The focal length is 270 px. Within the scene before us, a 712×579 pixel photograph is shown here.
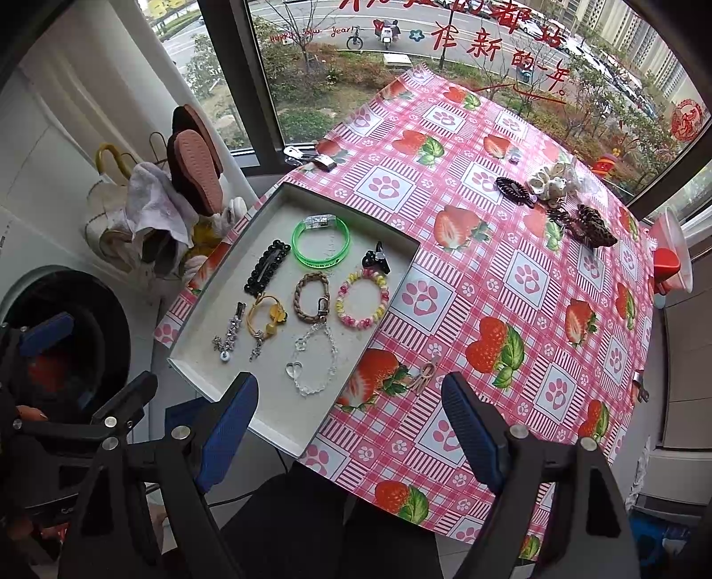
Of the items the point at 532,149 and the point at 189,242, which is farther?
the point at 189,242

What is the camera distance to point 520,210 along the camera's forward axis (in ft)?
1.245

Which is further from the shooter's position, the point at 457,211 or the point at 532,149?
the point at 532,149

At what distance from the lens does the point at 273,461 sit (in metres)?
0.799

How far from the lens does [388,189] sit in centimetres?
38.9

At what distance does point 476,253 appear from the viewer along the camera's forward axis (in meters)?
0.358

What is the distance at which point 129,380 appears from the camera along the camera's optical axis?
70.7cm

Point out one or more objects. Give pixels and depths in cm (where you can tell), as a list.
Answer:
- grey tray (214, 321): 33.9 cm
- green bangle (321, 244)
- pink-yellow bead bracelet (362, 299)
- clear chain (314, 363)
- small pink hair clip (423, 375): 31.4 cm
- white scrunchie (551, 181): 35.4 cm

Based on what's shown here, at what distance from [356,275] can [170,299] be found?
0.944 m

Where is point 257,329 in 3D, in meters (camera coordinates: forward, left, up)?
(0.333, 0.115, -0.032)

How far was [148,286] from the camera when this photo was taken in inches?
37.58

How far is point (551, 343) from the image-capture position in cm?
32.2

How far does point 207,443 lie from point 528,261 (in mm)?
446

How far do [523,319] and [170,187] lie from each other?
704 millimetres

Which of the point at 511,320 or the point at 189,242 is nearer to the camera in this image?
the point at 511,320

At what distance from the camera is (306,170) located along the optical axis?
405mm

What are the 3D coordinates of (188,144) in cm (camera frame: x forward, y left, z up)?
(40.7, 32.0, 31.9)

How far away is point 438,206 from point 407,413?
0.975 ft
